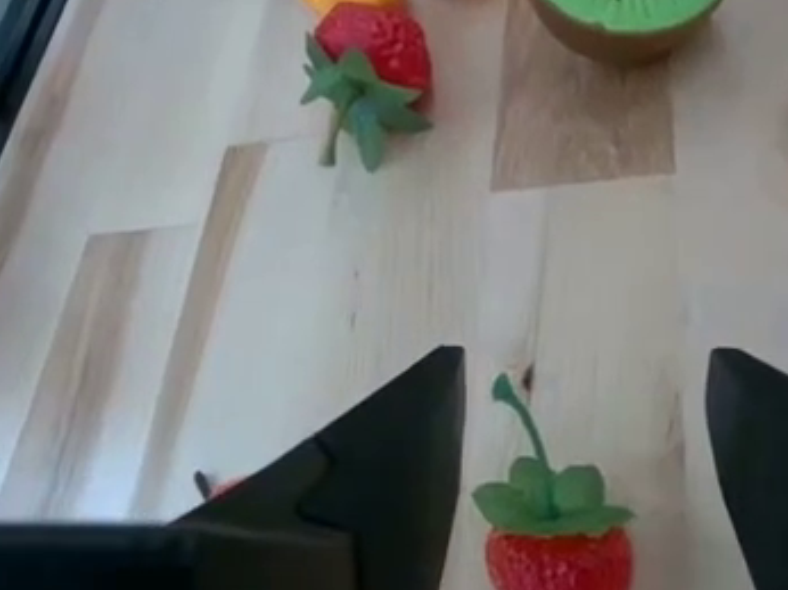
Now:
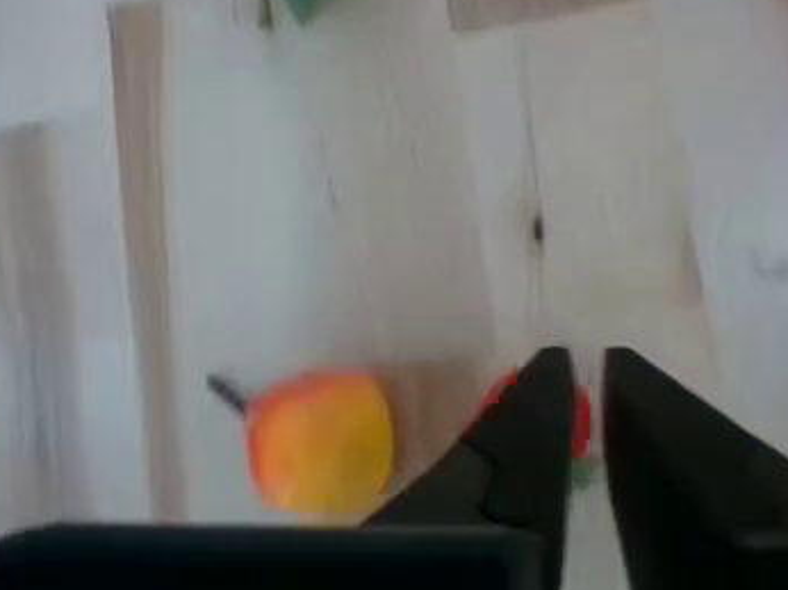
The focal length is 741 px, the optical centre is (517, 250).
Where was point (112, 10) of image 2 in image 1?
[230, 148]
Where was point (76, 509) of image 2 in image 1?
hidden
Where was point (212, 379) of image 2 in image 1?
[199, 475]
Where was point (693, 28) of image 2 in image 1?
[714, 204]
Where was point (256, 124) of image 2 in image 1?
[308, 250]
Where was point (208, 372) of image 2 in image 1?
[198, 468]
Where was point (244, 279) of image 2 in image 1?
[257, 385]
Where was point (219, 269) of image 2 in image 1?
[240, 373]
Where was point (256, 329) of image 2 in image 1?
[252, 434]
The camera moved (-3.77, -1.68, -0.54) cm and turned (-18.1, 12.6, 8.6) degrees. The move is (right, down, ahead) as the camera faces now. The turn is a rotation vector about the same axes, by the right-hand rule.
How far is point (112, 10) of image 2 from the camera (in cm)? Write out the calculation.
In image 1: (230, 148)
Lens distortion: small
Without the rotation = (230, 148) rotated by (18.1, -12.6, -8.6) degrees = (-57, -71)
Disparity in x = -57 - 112 = -169 px
Pixels from centre = -57 - 517 = -574 px
Depth = (focal length * move right - pixels from centre * move ahead) / disparity = (741 * (-3.77) - (-574) * (-0.54)) / (-169) = (-2793.57 - 309.96) / (-169) = -3103.53 / (-169) = 18.4 cm
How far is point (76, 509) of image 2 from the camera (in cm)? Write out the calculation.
In image 1: hidden, so can't triangulate
Depth by eye: about 17.3 cm
